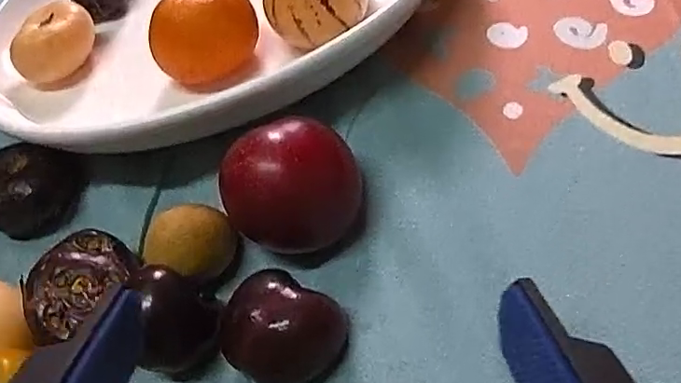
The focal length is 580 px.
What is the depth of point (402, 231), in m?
0.168
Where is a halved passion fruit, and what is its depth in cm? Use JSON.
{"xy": [75, 283], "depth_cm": 15.8}
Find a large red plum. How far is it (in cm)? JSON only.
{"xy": [291, 184], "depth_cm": 15.4}
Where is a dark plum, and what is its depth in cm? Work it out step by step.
Location: (284, 339)
Endpoints: (227, 303), (337, 365)
Span in pixels = √((337 − 227)² + (365 − 303)²) = 126 px
True span ≈ 3.2 cm
Distance from the camera = focal length × true span ÷ span in pixels = 580 × 3.2 ÷ 126 = 14.7 cm
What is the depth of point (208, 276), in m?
0.164
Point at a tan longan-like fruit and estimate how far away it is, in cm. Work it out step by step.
Location: (188, 244)
Endpoints: (152, 222), (237, 261)
Span in pixels = √((237 − 152)² + (261 − 222)²) = 94 px
True span ≈ 2.8 cm
Distance from the camera = focal length × true span ÷ span in pixels = 580 × 2.8 ÷ 94 = 17.3 cm
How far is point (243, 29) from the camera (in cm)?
22.0
